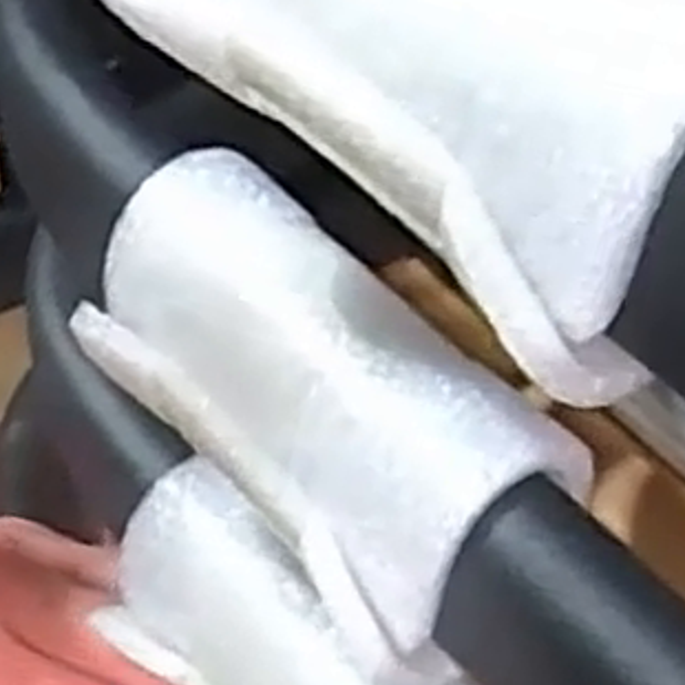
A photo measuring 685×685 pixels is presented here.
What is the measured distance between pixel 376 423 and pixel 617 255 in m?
0.073

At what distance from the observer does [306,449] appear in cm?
22.4

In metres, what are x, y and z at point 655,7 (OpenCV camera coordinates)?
(0.031, -0.033, 0.148)

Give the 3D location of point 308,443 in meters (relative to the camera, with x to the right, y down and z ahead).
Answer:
(-0.005, 0.015, 0.223)

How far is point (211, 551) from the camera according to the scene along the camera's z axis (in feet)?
0.976

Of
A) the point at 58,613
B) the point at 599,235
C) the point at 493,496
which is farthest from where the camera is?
the point at 58,613

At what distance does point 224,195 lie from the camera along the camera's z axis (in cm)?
24.4

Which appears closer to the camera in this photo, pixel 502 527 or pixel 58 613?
pixel 502 527

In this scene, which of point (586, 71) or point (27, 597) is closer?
point (586, 71)

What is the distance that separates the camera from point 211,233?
24.1 cm

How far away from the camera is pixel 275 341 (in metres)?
0.227

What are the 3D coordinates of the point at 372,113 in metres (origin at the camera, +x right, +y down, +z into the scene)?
(0.003, -0.025, 0.167)

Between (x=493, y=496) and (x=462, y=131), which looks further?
(x=493, y=496)

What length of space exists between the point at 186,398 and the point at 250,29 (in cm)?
7.9

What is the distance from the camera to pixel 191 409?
0.241 metres

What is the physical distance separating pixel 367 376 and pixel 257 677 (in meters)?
0.094

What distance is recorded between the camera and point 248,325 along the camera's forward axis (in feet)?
0.755

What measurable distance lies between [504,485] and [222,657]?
0.107m

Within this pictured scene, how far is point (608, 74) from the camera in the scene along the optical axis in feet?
0.486

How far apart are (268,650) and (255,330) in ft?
0.281

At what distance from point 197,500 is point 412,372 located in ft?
0.302

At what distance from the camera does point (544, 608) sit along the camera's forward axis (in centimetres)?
20.8

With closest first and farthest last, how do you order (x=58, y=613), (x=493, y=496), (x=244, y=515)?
(x=493, y=496)
(x=244, y=515)
(x=58, y=613)
